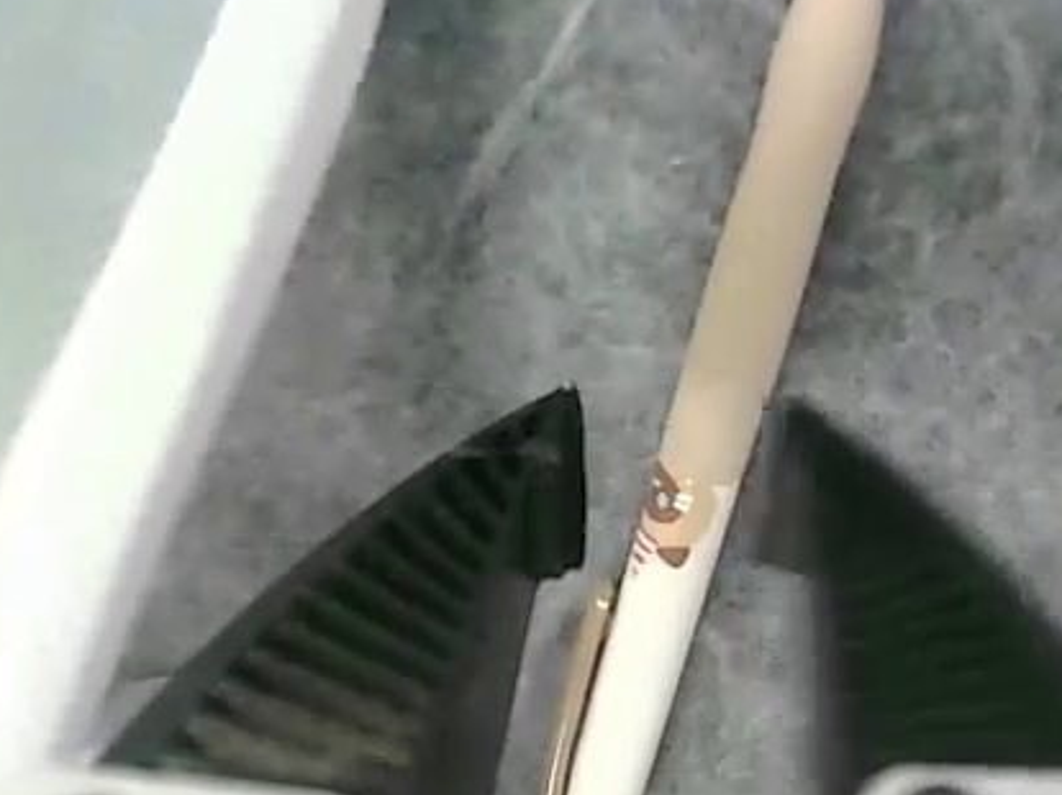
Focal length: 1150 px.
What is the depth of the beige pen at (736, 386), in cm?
13.2
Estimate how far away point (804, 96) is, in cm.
12.6
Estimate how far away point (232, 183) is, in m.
0.102
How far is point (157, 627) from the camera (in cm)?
15.2
